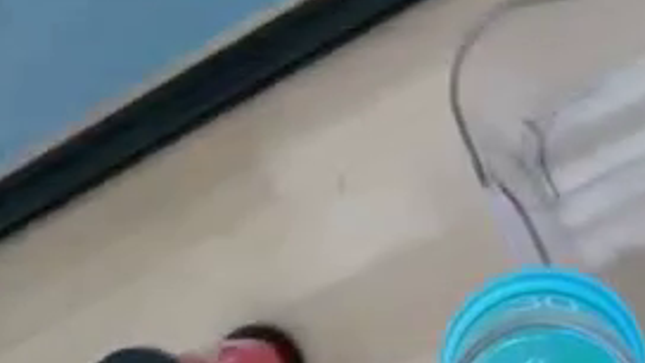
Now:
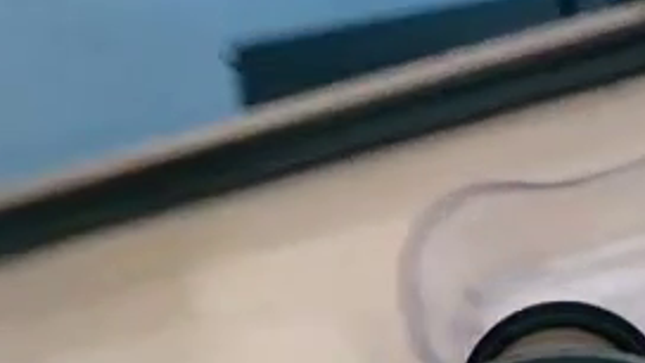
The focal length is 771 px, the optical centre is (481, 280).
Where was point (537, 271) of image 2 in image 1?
[594, 88]
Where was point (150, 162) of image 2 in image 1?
[201, 65]
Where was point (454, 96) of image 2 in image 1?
out of view
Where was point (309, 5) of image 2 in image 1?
out of view
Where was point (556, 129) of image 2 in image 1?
out of view
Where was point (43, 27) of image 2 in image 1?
out of view
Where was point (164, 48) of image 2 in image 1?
out of view
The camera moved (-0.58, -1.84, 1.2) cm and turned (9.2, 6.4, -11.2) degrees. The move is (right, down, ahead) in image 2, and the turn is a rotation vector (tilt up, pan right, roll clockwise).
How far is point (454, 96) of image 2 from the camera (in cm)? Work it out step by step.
Same point in image 1: out of view, so can't triangulate
Estimated depth ≈ 34.4 cm
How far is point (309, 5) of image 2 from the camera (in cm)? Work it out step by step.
Same point in image 1: out of view, so can't triangulate
Estimated depth ≈ 128.9 cm
